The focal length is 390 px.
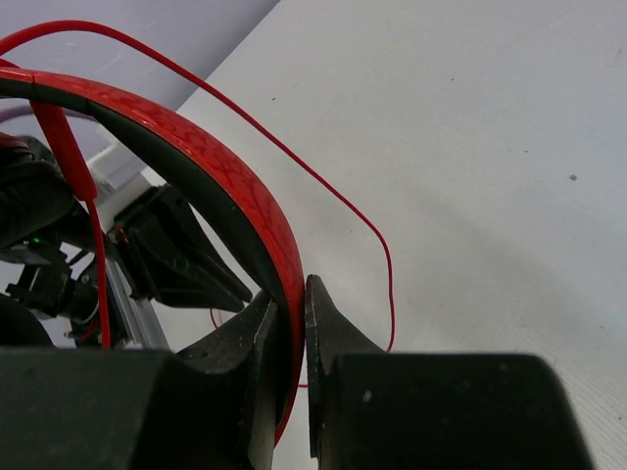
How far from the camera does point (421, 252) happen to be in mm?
423

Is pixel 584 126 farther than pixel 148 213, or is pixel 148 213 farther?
pixel 584 126

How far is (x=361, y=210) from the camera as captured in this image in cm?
48.6

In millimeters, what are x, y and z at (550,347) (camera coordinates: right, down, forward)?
(205, 92, 329)

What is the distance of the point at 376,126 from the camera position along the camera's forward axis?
0.532m

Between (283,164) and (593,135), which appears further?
(283,164)

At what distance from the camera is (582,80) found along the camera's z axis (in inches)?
16.39

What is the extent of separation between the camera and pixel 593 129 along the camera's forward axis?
389 millimetres

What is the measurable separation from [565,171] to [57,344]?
79.5 cm

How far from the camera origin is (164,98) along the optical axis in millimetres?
831

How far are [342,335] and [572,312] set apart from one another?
1.067 ft

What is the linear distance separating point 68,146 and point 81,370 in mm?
134

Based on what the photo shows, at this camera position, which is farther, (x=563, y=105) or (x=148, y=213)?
(x=563, y=105)

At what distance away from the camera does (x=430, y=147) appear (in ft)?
1.558

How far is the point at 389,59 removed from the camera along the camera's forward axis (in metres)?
0.578

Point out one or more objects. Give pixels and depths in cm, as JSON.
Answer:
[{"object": "headband", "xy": [246, 196], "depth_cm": 10.8}]

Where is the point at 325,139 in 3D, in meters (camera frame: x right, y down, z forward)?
(0.018, -0.151, 0.571)

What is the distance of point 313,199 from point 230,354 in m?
0.460
